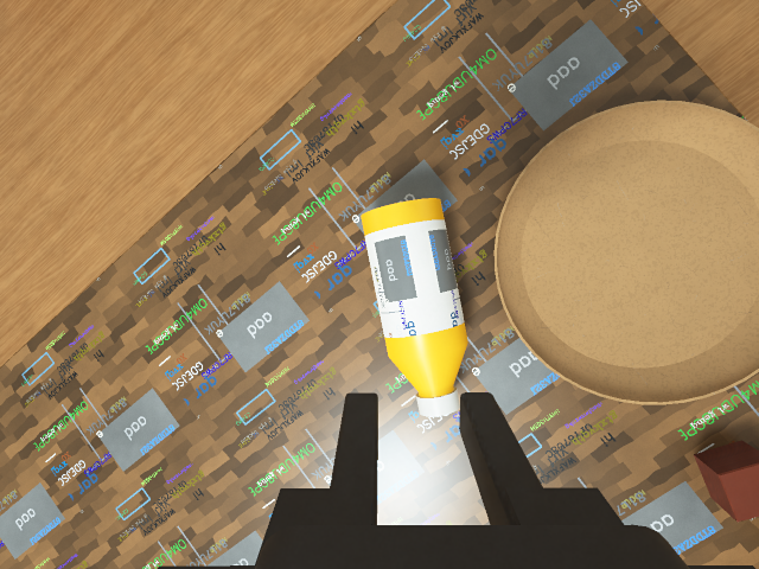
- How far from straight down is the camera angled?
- Around 10°.
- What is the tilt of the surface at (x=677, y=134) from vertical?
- Around 55°.
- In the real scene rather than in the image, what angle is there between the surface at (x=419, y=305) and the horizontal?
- Around 6°.
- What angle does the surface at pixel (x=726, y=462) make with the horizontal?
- Around 90°.
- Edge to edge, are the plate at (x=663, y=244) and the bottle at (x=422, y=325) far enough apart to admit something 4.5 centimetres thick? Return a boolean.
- False
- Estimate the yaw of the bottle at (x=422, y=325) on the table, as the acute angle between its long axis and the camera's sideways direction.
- Around 79°.
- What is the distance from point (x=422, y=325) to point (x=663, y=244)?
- Around 18.2 centimetres.
